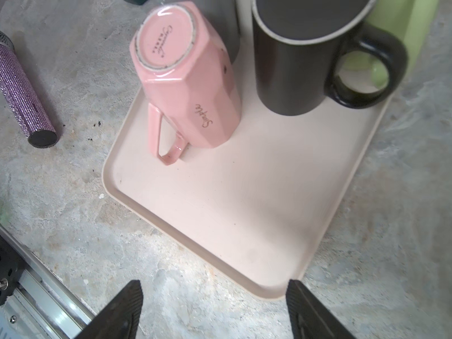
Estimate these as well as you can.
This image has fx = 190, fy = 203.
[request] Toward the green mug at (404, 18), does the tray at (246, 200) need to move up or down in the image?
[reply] up
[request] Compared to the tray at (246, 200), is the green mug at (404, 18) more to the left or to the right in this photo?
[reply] right
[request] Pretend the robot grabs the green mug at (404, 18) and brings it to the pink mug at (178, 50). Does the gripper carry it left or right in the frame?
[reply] left
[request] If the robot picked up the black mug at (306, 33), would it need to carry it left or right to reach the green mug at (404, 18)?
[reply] right
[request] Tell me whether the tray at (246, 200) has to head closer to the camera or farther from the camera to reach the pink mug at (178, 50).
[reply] closer
